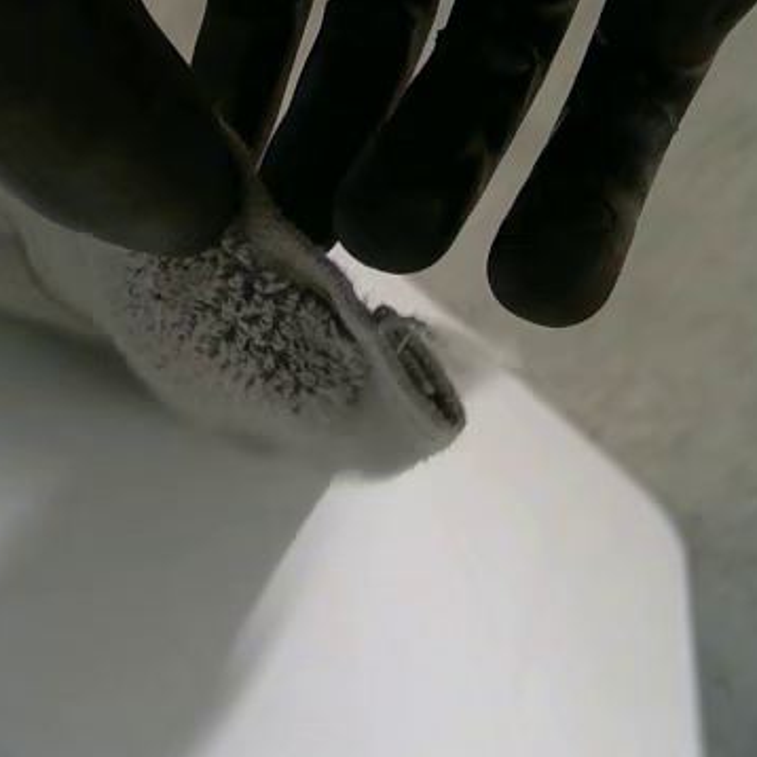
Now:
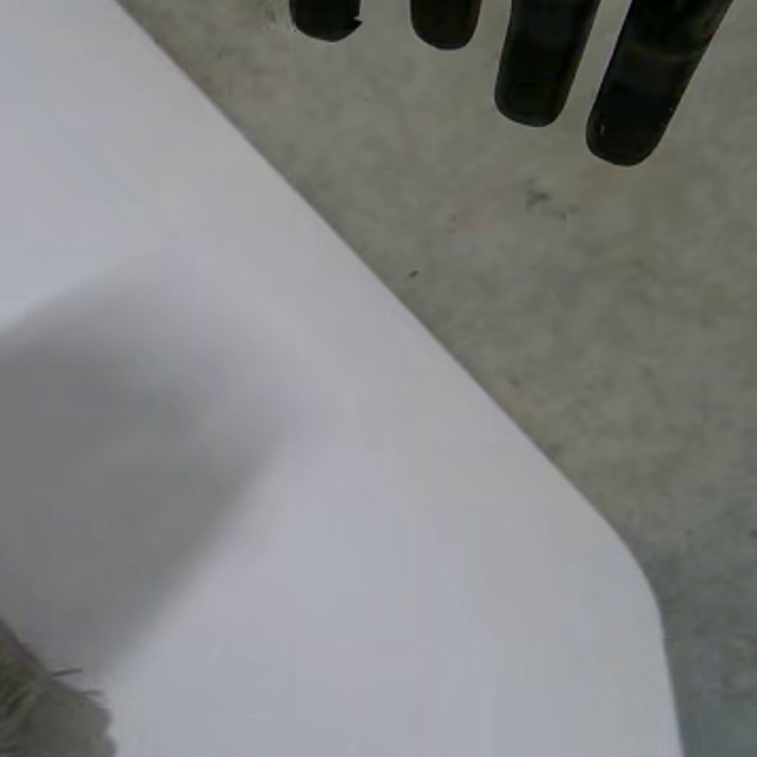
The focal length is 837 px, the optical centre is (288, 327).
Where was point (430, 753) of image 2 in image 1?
[488, 604]
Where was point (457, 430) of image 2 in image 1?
[512, 419]
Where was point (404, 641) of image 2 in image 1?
[471, 545]
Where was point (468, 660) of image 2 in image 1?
[516, 561]
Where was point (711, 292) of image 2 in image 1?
[701, 305]
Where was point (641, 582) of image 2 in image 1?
[670, 531]
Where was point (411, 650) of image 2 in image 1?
[475, 549]
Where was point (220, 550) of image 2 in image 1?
[354, 485]
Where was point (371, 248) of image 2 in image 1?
[440, 289]
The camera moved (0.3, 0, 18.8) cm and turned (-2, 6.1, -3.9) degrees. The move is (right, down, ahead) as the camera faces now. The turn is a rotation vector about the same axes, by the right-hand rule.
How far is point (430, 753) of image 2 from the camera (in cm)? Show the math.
In image 1: (488, 604)
Lens distortion: small
With the camera's turn undone = (488, 604) rotated by (2, -6.1, 3.9) degrees = (377, 577)
Parallax in y = 577 - 753 = -176 px
Pixels from centre = 577 - 327 = 250 px
Depth = (focal length * move down - pixels from centre * move ahead) / parallax = (837 * 0 - 250 * 18.8) / (-176) = (0 - 4700) / (-176) = -4700 / (-176) = 26.7 cm
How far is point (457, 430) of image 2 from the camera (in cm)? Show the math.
In image 1: (512, 419)
Lens distortion: small
With the camera's turn undone = (512, 419) rotated by (2, -6.1, 3.9) degrees = (413, 399)
Parallax in x = 413 - 457 = -44 px
Pixels from centre = 413 - 288 = 125 px
Depth = (focal length * move right - pixels from centre * move ahead) / parallax = (837 * 0.3 - 125 * 18.8) / (-44) = (251.1 - 2350) / (-44) = -2098.9 / (-44) = 47.7 cm
